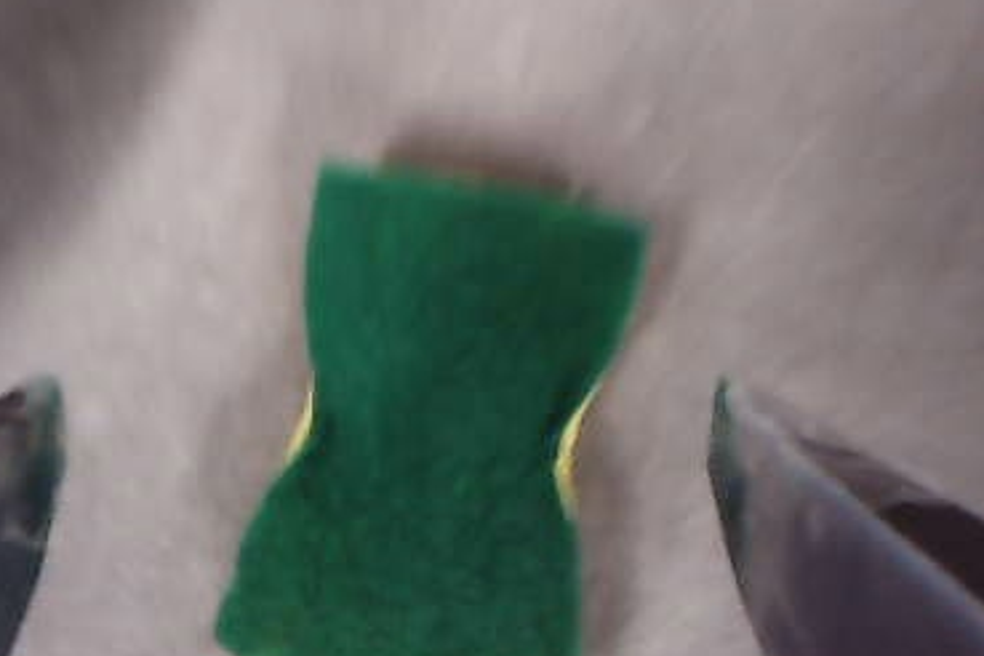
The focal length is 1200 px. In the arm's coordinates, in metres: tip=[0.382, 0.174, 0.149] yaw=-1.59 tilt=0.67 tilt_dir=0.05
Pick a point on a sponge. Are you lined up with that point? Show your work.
Sponge: pixel (406, 558)
Spot straight below the gripper: (409, 463)
Gap right in the image ≈ -0.001 m
Gap up in the image ≈ -0.017 m
Image right, in the arm's axes = (cos(yaw), sin(yaw)) = (cos(-1.59), sin(-1.59)) = (-0.019, -1.000)
Image up, in the arm's axes = (-sin(yaw), cos(yaw)) = (1.000, -0.019)
Move = gap right * image right + gap up * image up = -0.001 * (-0.019, -1.000) + (-0.017) * (1.000, -0.019) = (-0.017, 0.001) m
Goal = tip + move = (0.382, 0.174) + (-0.017, 0.001) = (0.365, 0.175) m
Length of the move = sqrt((-0.017)^2 + 0.001^2) = 0.017 m
Lined up (within 0.02 m)? 0.017 < 0.02, so yes
